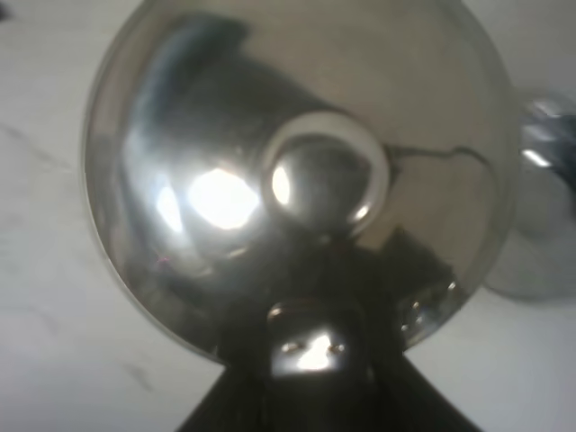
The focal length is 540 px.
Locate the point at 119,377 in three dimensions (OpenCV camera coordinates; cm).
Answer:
(-7.5, 7.0, 24.4)

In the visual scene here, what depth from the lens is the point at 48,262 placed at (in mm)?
242

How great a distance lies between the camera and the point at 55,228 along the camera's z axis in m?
0.242

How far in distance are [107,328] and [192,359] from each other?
0.040 meters

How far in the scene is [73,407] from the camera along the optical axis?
243 millimetres

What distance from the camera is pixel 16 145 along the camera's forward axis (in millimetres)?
241

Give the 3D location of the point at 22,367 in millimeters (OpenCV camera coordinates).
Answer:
(-116, 65, 241)

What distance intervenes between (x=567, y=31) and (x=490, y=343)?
0.491 feet

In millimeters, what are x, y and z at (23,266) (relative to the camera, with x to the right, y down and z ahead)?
(-116, 21, 241)

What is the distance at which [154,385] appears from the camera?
24.5 cm

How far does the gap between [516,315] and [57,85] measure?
234 mm

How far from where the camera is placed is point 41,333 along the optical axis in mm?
242

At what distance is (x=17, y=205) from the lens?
0.790 feet

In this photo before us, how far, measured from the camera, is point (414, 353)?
25.4 centimetres

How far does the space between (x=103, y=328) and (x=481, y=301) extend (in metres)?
0.174

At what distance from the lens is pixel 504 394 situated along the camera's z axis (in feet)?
0.844

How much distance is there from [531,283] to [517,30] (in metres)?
0.118

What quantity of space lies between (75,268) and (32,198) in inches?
1.41
